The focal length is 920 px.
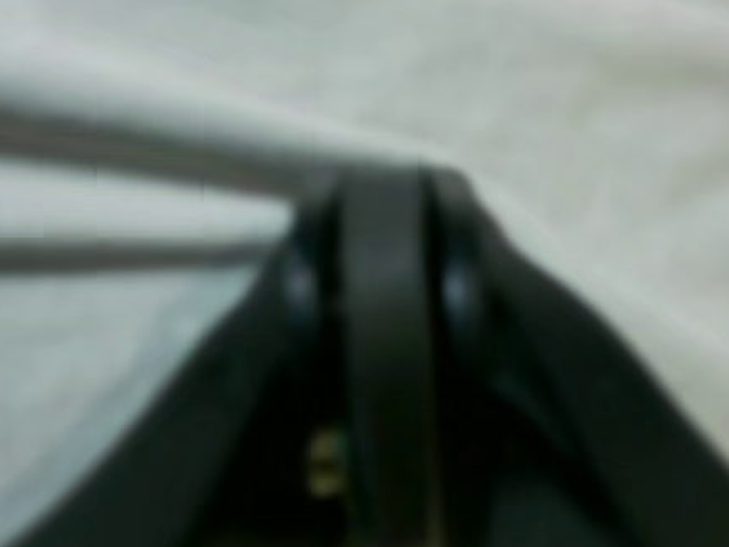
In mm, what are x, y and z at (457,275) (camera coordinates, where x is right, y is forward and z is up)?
(10, 93, 0)

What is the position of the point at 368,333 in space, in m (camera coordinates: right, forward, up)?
(0.001, 0.089, -0.006)

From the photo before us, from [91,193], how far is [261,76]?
25 millimetres

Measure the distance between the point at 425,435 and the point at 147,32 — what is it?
62 millimetres

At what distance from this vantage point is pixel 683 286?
11.5 cm

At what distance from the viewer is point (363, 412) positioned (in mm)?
91

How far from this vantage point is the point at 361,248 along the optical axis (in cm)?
9.2

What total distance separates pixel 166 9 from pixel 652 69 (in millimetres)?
61

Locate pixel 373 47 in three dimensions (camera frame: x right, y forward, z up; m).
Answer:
(0.001, 0.116, 0.028)

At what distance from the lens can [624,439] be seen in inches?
2.87

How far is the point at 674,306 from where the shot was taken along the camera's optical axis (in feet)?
0.38

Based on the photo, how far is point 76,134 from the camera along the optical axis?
0.376ft

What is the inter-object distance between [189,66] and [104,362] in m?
0.04

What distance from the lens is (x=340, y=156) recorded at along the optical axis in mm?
117

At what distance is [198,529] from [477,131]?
0.07 meters

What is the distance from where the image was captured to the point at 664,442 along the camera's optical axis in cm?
7.3

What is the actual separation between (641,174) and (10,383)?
0.08 m

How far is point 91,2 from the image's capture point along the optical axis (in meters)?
0.12
